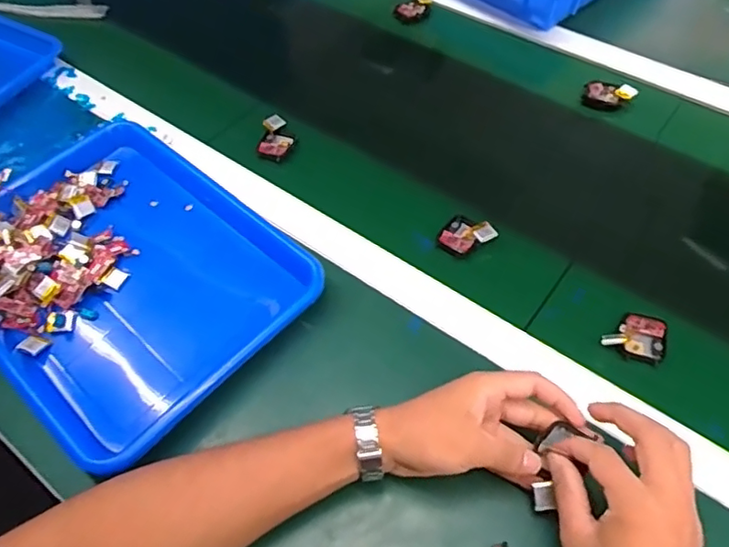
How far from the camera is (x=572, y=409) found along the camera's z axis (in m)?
0.40

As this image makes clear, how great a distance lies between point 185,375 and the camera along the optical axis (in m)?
0.49

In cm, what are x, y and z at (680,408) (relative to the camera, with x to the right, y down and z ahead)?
(25.7, 11.0, 47.1)

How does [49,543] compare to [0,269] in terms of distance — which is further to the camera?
[0,269]

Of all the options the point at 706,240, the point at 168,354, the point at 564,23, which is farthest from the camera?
the point at 706,240

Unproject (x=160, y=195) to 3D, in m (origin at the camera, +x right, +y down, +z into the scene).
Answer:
(-0.215, -0.083, 0.607)

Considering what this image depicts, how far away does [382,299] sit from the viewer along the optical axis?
1.758ft

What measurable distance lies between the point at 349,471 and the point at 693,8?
0.79 metres

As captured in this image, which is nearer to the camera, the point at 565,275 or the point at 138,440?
the point at 138,440

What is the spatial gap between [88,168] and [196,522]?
41.0 centimetres

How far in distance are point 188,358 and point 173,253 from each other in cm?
12.2

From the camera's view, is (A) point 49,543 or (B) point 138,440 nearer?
(A) point 49,543

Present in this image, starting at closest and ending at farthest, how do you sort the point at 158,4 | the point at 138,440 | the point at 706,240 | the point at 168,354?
the point at 138,440
the point at 168,354
the point at 706,240
the point at 158,4

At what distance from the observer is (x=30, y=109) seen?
0.69 meters

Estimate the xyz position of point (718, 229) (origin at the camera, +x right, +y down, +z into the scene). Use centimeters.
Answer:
(60.7, -7.5, 99.7)

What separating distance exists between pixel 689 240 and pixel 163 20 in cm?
111.6

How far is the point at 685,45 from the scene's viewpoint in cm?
77.8

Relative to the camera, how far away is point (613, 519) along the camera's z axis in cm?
34.7

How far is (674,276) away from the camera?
1.13m

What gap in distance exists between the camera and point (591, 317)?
1.680 feet

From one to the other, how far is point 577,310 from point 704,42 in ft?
1.65

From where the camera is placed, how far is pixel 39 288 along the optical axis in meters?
0.52

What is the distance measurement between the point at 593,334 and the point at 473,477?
6.62 inches
